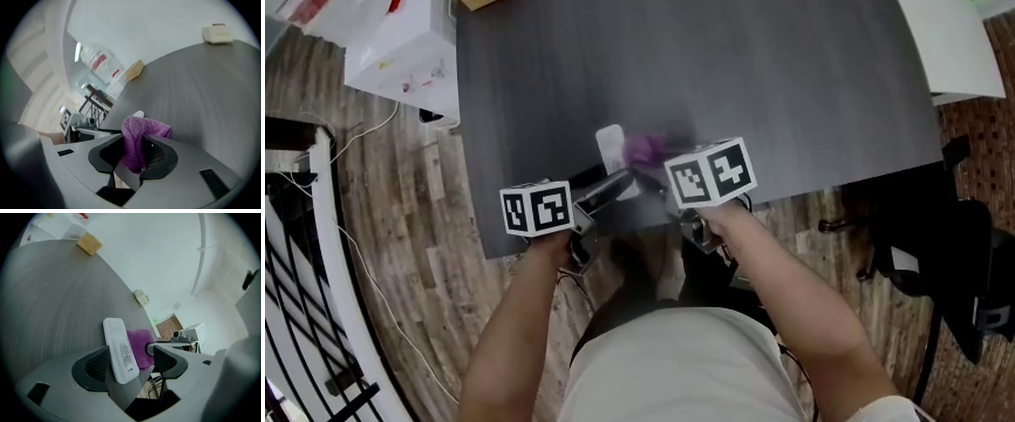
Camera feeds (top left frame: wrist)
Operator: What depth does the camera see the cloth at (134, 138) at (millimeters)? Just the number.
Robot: 95
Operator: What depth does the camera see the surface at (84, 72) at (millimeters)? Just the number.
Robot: 3186
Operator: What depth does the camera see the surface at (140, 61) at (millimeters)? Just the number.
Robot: 538
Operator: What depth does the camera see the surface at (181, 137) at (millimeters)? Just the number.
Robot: 89
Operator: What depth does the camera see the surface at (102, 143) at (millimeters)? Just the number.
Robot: 61
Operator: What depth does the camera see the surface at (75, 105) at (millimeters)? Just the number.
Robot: 3121
